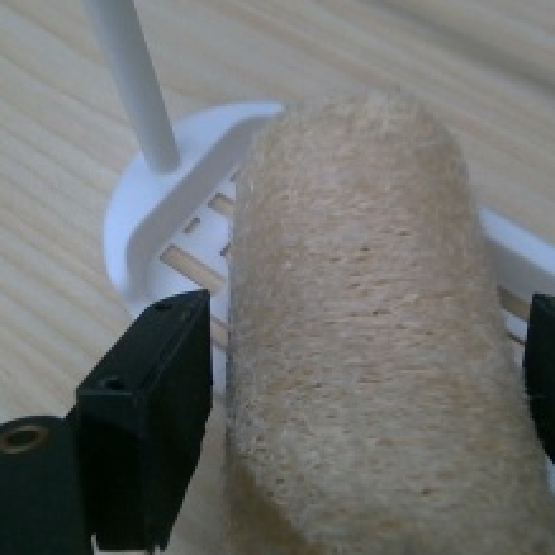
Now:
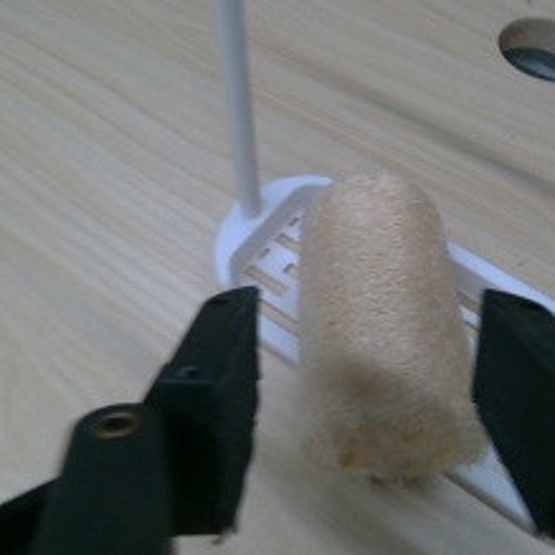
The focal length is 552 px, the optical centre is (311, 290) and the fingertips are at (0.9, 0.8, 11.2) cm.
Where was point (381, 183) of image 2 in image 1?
[369, 111]
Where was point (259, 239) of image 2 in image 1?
[181, 205]
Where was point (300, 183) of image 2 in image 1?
[244, 115]
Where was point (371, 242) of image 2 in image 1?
[354, 217]
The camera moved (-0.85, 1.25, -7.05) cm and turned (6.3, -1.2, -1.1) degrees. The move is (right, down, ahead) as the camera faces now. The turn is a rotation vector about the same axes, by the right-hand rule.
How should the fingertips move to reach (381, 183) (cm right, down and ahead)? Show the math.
Same point in image 1: (369, 111)
Lens distortion: small
Without the rotation = (369, 111) rotated by (-6.3, 1.2, 1.1) degrees = (382, 177)
Shift in y = 177 − 183 = -6 px, too small to triangulate
Depth by eye ≈ 16.5 cm
Right of the camera = (x − centre x) × depth ÷ focal length = (381 − 311) × 16.5 ÷ 552 = 2.1 cm
Down from the camera = (y − centre y) × depth ÷ focal length = (183 − 290) × 16.5 ÷ 552 = -3.2 cm
From the fingertips = (right, down, depth) − fingertips = (2.1, -3.2, 16.5) − (0.9, 0.8, 11.2) = (1.2, -4.0, 5.3) cm
Would closing now pinch that exact spot? no
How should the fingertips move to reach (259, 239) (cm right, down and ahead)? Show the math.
Same point in image 1: (181, 205)
Lens distortion: small
Without the rotation = (181, 205) rotated by (-6.3, 1.2, 1.1) degrees = (196, 264)
Shift in x = 196 − 259 = -63 px
Pixels from centre = 196 − 311 = -115 px
Depth = (focal length × move right − pixels from centre × move ahead) ÷ shift = (552 × (-0.85) − (-115) × (-7.05)) ÷ (-63) = (-469.2 − 810.75) ÷ (-63) = -1279.95 ÷ (-63) = 20.3 cm
Right of the camera = (x − centre x) × depth ÷ focal length = (259 − 311) × 20.3 ÷ 552 = -1.9 cm
Down from the camera = (y − centre y) × depth ÷ focal length = (239 − 290) × 20.3 ÷ 552 = -1.9 cm
From the fingertips = (right, down, depth) − fingertips = (-1.9, -1.9, 20.3) − (0.9, 0.8, 11.2) = (-2.8, -2.7, 9.1) cm
Would closing now pinch that exact spot? no
